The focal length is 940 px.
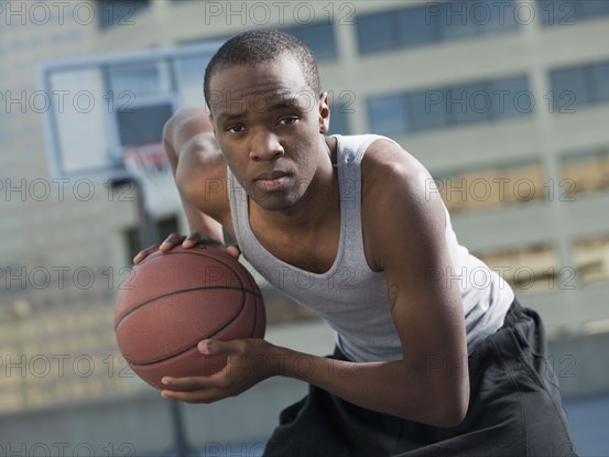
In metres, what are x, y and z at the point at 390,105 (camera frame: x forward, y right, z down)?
(21.94, 2.00, -2.87)

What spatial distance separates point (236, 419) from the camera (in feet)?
29.7

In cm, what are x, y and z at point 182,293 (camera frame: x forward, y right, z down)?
(233, -30, 16)

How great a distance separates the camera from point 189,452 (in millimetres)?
7743

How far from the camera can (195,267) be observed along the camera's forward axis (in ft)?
7.85

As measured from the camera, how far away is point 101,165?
7957 millimetres

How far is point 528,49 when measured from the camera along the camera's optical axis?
21784 millimetres

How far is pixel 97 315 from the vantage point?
74.7 m

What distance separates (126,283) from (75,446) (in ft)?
22.3

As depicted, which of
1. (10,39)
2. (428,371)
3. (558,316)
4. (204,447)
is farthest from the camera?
(10,39)

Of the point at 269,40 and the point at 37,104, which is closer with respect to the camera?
the point at 269,40

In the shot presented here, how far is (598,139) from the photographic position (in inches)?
850

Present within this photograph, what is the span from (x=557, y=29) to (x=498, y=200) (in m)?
4.25

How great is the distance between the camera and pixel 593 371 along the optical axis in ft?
30.8

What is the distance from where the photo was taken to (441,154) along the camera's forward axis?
21.6 m

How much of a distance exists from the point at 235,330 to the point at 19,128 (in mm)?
70233

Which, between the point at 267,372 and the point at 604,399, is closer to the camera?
the point at 267,372

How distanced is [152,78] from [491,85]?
1512cm

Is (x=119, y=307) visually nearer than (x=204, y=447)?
Yes

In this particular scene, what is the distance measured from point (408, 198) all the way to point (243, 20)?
2099 cm

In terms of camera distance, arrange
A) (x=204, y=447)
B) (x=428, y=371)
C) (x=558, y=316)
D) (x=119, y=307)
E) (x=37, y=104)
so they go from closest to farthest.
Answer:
(x=428, y=371) < (x=119, y=307) < (x=204, y=447) < (x=558, y=316) < (x=37, y=104)

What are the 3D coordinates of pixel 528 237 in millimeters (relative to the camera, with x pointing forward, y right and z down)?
(21456, 5097, 201)

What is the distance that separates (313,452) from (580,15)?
21042 mm
